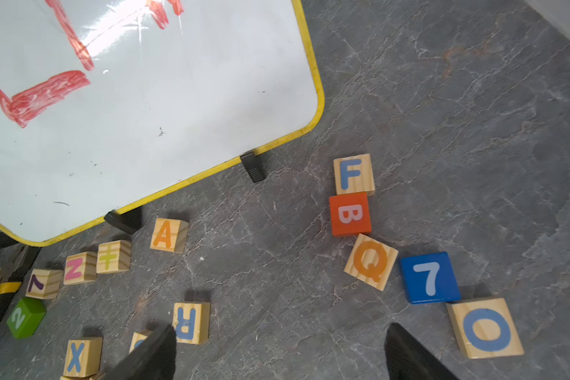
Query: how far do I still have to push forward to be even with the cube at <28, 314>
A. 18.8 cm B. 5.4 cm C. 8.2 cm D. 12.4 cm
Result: D
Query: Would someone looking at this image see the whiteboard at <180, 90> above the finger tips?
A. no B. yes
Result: B
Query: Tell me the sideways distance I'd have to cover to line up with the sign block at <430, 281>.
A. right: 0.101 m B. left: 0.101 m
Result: A
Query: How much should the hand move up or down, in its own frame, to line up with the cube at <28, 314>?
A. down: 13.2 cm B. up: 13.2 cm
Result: A
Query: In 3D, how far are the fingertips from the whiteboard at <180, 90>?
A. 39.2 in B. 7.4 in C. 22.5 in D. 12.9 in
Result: B
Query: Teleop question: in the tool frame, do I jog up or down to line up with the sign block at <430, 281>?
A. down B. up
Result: A
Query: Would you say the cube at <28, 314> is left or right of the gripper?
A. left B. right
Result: A
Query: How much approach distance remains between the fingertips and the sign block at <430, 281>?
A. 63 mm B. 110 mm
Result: A
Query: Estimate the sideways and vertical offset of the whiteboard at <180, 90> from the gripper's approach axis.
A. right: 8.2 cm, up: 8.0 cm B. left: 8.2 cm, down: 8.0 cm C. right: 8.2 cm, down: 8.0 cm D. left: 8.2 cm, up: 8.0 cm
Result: D
